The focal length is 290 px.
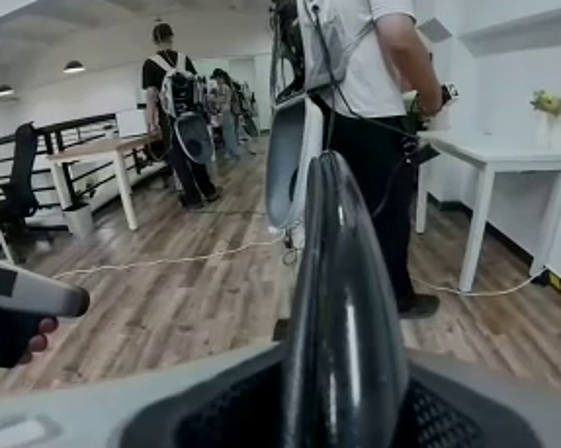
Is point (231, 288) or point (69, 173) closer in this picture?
point (231, 288)

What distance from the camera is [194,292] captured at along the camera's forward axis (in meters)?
1.738

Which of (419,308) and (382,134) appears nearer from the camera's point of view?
(382,134)

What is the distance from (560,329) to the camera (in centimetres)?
99.2

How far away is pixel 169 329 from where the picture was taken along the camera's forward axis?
1.464 metres

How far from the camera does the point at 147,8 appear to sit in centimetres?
557.4

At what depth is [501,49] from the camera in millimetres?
1433

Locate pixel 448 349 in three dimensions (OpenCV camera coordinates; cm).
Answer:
(70.6, 56.0, 110.1)

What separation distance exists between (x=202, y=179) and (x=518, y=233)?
2.834 meters

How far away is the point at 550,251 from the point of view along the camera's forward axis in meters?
1.257

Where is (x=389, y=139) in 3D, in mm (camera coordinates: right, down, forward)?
(386, -301, 974)

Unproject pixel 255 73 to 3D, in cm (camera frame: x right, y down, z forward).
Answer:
(-66.5, -341.5, 632.3)

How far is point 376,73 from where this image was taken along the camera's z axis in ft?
2.934

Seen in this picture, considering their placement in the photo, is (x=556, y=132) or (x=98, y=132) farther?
(x=98, y=132)

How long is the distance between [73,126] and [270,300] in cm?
287.2

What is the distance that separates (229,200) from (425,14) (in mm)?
2561

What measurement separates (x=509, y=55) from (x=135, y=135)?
3268 mm

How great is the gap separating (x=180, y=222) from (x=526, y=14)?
3.001m

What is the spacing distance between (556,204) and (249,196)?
2.713 metres

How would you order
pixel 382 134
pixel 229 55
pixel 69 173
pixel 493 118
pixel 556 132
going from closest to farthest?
pixel 382 134 → pixel 556 132 → pixel 493 118 → pixel 69 173 → pixel 229 55

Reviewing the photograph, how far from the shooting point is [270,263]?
6.392ft

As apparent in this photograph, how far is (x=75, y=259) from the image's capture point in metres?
2.207

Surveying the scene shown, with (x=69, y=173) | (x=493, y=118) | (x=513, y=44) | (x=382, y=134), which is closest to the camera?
(x=382, y=134)
